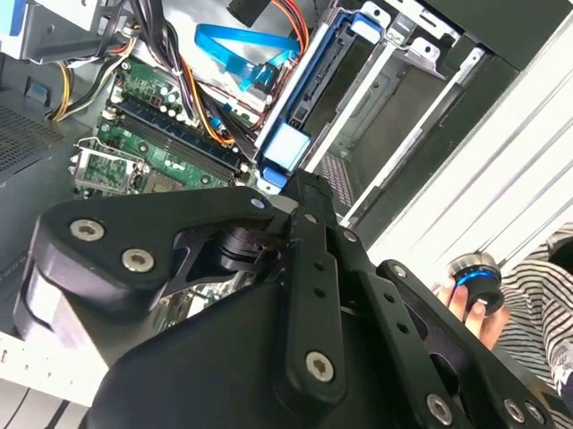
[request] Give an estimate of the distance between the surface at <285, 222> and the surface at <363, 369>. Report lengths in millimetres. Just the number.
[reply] 54
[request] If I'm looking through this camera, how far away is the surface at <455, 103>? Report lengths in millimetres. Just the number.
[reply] 200
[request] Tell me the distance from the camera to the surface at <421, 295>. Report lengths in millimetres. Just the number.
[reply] 108
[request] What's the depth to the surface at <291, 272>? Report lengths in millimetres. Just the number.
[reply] 86
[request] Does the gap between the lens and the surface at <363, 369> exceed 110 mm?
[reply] No
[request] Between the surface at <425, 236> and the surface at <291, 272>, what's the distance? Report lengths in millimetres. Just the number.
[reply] 406
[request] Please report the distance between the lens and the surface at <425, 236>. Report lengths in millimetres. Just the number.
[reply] 450
